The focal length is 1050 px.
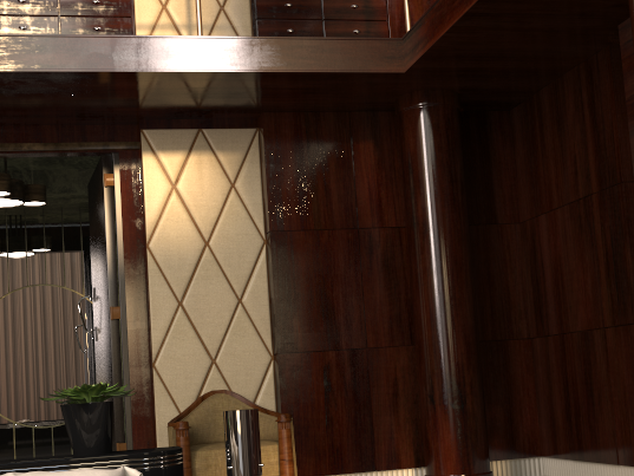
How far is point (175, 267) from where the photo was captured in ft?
17.0

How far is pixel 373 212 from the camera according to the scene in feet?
17.6

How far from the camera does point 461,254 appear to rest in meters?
5.03

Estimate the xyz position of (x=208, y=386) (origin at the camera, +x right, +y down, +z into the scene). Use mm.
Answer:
(-533, 731, 5116)

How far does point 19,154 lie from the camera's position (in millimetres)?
5230

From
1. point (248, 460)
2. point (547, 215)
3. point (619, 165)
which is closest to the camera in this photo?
point (248, 460)

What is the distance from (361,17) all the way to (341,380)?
196 cm

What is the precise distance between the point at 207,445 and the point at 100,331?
1.20 m

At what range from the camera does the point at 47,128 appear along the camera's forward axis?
527cm

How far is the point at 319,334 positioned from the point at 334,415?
0.40 m

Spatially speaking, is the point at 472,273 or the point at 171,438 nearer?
the point at 171,438

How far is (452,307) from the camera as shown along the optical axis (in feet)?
16.3

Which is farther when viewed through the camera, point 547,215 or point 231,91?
point 547,215

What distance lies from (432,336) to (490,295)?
1.97 feet

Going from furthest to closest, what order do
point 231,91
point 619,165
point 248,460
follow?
point 231,91, point 619,165, point 248,460

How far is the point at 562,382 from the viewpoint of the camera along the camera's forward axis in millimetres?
5118

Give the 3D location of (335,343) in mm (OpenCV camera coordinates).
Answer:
(94, 524, 5203)

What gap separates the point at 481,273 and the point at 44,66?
2.42m

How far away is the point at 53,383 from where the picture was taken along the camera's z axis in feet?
22.3

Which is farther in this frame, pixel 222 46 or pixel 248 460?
pixel 222 46

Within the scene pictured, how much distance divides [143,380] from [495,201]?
2.04m

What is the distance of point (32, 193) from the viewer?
19.6 ft

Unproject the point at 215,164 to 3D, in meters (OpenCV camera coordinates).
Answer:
(-0.51, -0.37, 5.30)
